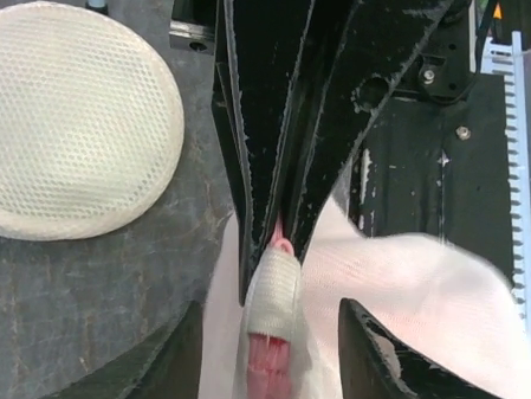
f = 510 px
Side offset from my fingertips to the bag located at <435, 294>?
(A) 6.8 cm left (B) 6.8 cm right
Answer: B
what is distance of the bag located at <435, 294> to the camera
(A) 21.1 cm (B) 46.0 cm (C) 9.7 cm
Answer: A
